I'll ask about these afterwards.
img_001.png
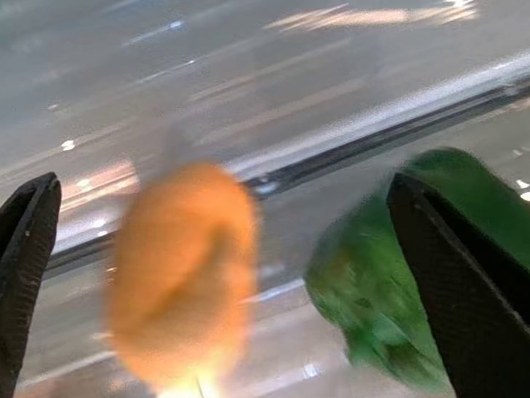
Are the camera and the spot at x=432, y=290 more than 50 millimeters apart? Yes.
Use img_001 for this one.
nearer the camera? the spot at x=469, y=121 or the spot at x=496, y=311 The spot at x=496, y=311.
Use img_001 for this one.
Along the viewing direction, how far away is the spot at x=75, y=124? 268 millimeters.
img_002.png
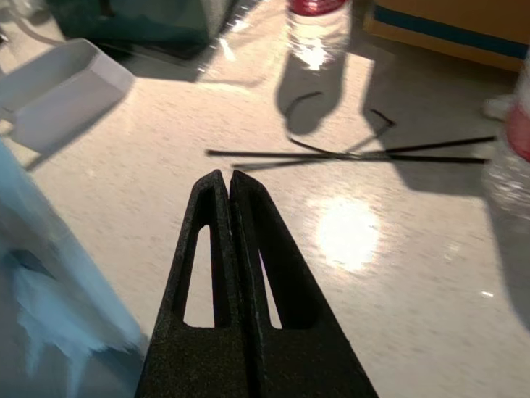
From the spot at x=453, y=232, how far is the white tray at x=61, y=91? 395 millimeters.
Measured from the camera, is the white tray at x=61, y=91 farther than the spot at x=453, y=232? Yes.
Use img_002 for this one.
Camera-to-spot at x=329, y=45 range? 511 millimeters.
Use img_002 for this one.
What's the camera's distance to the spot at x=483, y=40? 458 millimeters.
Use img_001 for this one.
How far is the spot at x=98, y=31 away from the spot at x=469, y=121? 229 millimeters.
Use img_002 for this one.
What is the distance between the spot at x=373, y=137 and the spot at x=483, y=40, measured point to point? 130 millimeters.
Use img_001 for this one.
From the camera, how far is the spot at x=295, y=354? 271 millimeters.
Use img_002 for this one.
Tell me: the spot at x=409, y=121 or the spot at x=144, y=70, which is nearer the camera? The spot at x=409, y=121.
